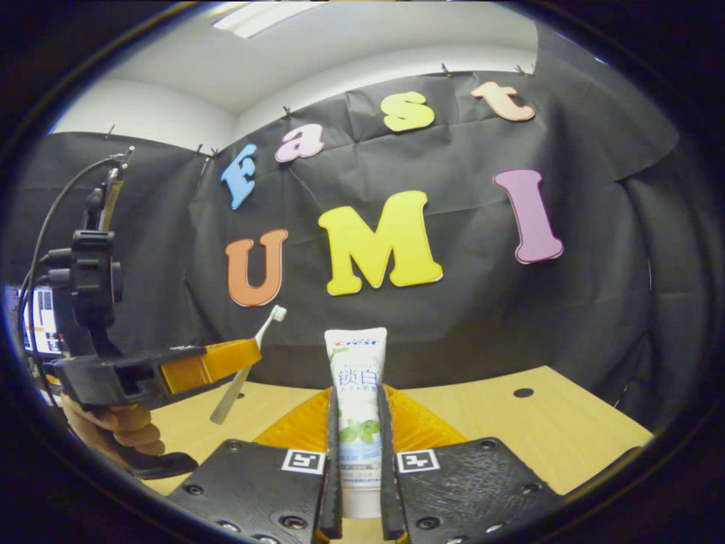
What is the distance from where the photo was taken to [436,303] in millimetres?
622

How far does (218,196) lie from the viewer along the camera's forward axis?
105.9cm

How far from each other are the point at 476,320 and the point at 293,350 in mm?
580

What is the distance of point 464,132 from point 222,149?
1359 millimetres

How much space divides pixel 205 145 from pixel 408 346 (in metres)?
1.750

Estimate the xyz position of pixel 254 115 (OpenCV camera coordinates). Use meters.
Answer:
(-0.988, -1.646, 1.613)

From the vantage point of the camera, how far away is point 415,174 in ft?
2.297

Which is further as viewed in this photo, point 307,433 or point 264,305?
point 264,305

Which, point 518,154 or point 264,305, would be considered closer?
point 518,154

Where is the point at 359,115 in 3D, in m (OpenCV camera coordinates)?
(-0.012, -0.732, 0.807)

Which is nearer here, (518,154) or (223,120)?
(518,154)

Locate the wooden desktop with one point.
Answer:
(542, 423)

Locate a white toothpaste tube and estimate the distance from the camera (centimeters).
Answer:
(356, 386), 12.0 centimeters

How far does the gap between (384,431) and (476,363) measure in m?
0.621

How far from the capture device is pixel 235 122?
1.714m

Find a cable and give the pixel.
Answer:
[42,227]

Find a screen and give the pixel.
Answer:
(40, 322)

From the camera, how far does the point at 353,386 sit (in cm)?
12.0

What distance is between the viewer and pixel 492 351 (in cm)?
55.7

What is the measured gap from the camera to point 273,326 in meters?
0.800

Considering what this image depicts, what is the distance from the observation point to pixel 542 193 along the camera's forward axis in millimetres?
493

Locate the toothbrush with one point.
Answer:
(229, 396)
